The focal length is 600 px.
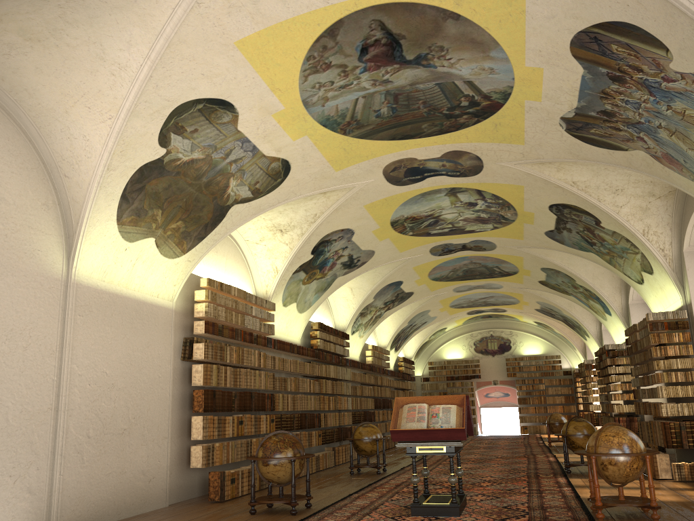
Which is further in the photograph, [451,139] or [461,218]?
[461,218]

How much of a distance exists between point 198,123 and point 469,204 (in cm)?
933

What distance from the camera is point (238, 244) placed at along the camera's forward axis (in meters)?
16.7

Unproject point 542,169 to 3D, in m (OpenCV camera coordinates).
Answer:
(4.58, -2.40, 14.09)

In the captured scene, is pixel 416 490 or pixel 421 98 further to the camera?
pixel 421 98

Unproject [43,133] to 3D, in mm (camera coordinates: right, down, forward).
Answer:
(-4836, -2202, 9560)

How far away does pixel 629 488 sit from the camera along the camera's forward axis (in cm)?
1265

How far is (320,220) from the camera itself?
636 inches

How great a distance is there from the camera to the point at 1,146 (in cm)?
902

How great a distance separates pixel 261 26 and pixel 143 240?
480 centimetres

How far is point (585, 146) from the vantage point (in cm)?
1196

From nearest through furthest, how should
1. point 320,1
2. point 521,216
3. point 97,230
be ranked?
point 320,1, point 97,230, point 521,216

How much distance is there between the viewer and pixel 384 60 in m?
10.1

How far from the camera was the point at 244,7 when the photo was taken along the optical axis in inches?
332

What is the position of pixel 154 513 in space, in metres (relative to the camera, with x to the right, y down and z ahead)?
(-3.61, 4.52, 11.26)

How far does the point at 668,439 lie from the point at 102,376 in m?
12.2

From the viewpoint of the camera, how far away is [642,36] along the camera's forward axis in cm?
814

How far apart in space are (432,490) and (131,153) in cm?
912

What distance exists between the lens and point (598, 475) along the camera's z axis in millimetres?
9692

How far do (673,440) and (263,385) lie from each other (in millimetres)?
9899

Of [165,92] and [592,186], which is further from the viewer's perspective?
[592,186]

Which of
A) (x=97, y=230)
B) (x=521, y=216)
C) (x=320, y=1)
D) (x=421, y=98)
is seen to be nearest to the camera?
(x=320, y=1)

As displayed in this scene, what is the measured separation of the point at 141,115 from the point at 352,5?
3.68m
